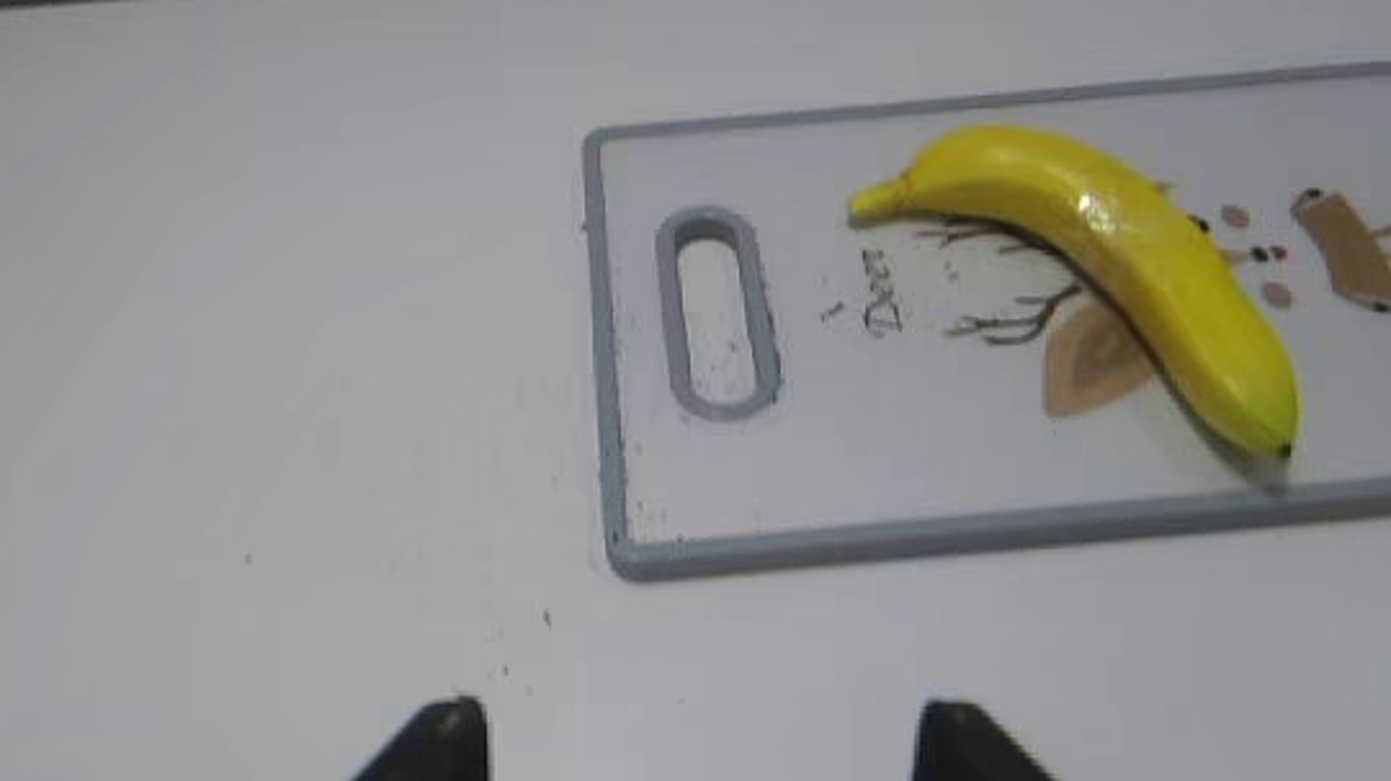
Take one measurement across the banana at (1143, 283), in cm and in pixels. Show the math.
Physical size: about 15.9 cm
Edges: (924, 154), (1294, 372)
Apparent size = sqrt((1294 - 924)^2 + (372 - 154)^2) = 429 px
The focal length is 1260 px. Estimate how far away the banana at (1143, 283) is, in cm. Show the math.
Distance = focal length * physical size / apparent size = 1260 * 15.9 / 429 = 46.7 cm
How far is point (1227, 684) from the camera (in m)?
0.38
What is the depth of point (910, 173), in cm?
49.4
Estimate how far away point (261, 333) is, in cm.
50.0
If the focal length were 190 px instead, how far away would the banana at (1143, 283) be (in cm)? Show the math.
Distance = focal length * physical size / apparent size = 190 * 15.9 / 429 = 7.0 cm
